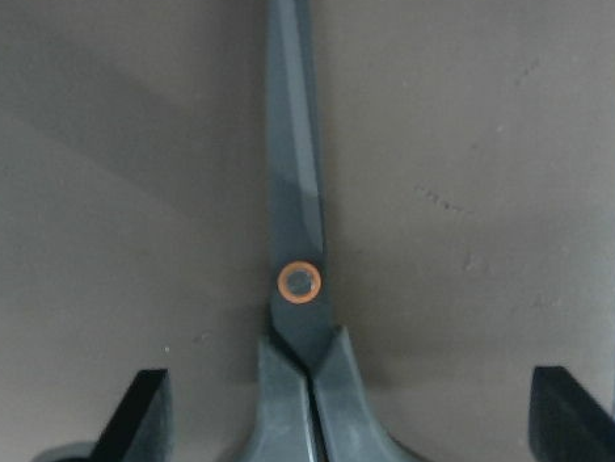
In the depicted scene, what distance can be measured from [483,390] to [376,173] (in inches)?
2.65

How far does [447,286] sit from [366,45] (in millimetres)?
65

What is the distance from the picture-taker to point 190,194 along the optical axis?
15.3 cm

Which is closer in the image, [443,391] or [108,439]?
[108,439]

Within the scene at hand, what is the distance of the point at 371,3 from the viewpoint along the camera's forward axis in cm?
14.4

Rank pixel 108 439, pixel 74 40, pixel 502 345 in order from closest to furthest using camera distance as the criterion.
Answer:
pixel 108 439 < pixel 74 40 < pixel 502 345

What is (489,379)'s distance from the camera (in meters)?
0.167

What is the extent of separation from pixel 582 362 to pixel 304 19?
0.116m

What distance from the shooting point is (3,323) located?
0.160 metres

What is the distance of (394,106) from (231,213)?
48 millimetres

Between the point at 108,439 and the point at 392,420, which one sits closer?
the point at 108,439

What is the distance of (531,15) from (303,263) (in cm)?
8.0

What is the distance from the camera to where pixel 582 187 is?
6.11 inches

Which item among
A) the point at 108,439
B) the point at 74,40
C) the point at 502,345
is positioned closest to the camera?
the point at 108,439

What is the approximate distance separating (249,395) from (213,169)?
62 millimetres

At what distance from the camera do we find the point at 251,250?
0.515 ft

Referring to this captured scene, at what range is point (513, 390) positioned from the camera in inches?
6.62

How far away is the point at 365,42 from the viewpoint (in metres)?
0.146

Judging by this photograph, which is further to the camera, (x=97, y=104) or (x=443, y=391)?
(x=443, y=391)

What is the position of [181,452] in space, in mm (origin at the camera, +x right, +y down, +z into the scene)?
(-35, 61, 170)

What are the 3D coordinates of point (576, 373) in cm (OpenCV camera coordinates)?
(7.3, 3.9, 16.7)

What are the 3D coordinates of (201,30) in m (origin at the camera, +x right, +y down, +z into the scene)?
(-0.025, -0.047, 0.144)

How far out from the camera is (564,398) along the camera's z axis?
12.0cm
